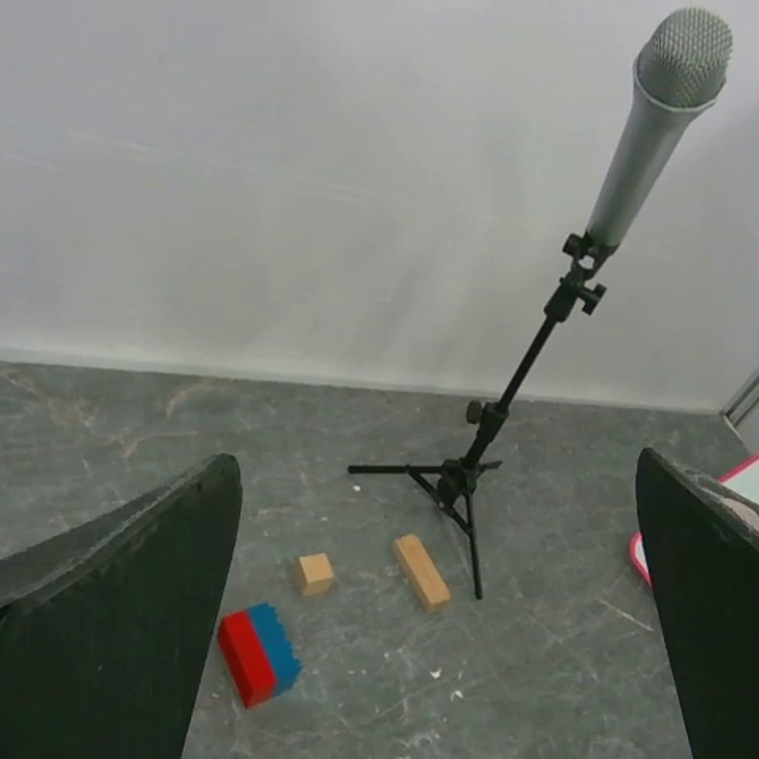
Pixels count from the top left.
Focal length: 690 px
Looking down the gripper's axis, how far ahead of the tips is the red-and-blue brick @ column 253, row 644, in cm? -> approx. 9.7 centimeters
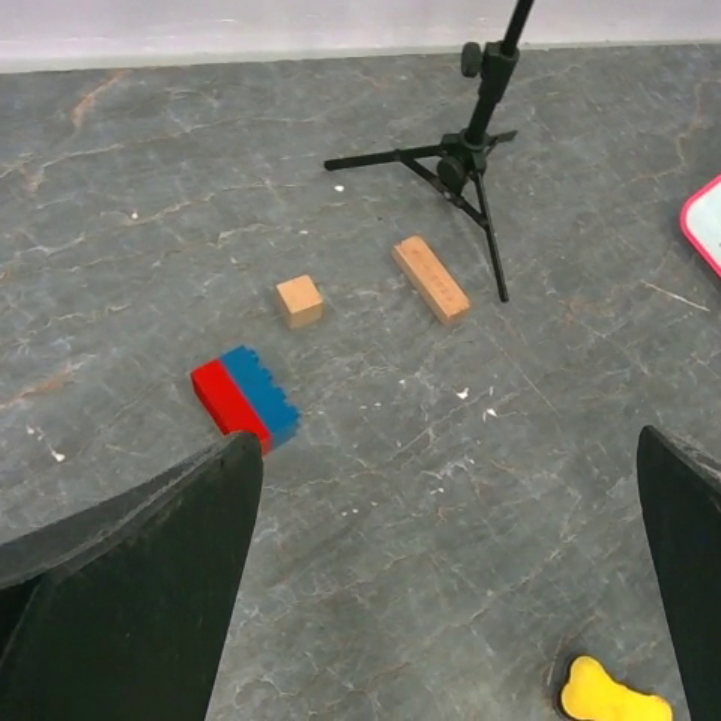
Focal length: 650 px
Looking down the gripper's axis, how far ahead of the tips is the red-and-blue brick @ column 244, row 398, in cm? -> approx. 16.4 centimeters
